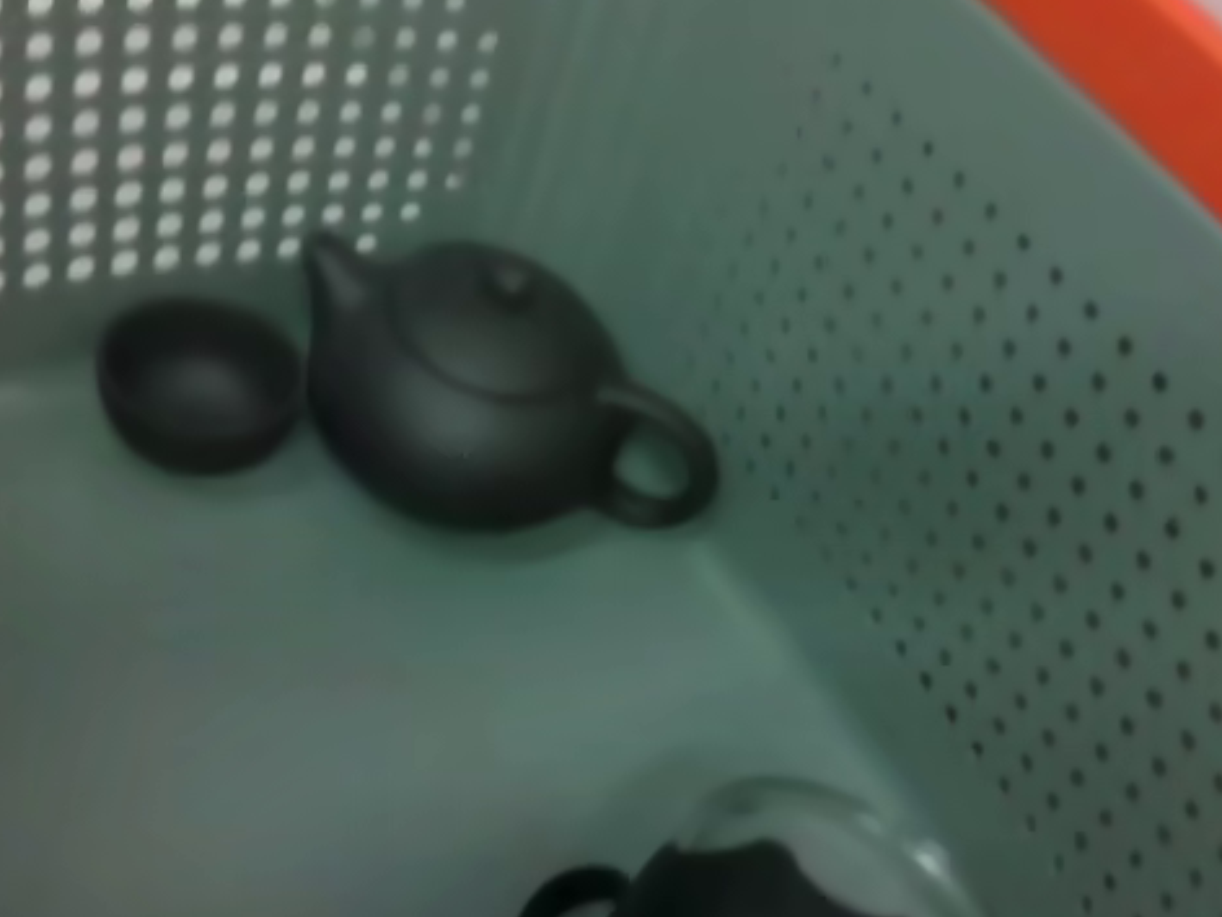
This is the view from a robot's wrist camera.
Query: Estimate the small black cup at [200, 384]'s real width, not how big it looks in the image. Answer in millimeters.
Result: Probably around 46 mm.
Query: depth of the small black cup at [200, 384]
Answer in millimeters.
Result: That's 382 mm.
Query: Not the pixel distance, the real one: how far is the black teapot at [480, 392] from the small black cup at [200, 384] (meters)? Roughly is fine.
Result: 0.07 m
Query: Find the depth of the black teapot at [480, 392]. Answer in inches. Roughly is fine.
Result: Estimated at 15 in.
